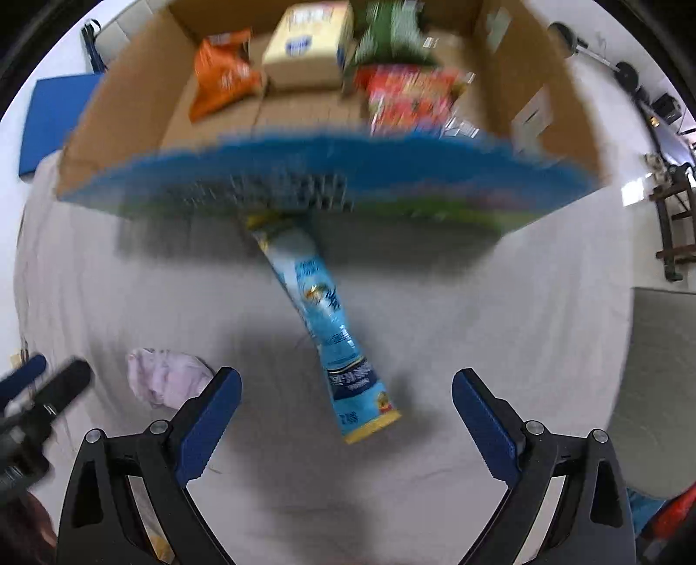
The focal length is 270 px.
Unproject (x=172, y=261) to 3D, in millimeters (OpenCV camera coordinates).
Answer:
(-140, -24, 183)

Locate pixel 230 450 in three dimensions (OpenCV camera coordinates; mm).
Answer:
(-92, 124, 172)

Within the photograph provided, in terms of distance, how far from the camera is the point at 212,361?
177 millimetres

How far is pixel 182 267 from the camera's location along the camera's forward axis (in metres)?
0.181

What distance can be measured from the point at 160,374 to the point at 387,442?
0.606 feet

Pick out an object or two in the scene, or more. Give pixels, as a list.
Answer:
- blue snack packet [331, 329]
- cardboard box [131, 103]

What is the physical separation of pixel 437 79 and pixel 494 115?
5.2cm

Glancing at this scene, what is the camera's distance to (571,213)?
5.90 inches

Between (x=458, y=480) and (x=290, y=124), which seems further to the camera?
(x=290, y=124)

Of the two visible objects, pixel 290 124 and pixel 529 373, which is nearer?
pixel 529 373

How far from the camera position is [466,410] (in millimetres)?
92

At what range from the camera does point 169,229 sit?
0.603ft

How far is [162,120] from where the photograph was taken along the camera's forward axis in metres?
0.182

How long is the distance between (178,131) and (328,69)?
0.162 metres

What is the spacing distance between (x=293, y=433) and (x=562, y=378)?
0.675ft

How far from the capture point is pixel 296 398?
171mm

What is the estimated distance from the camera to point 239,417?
174 millimetres
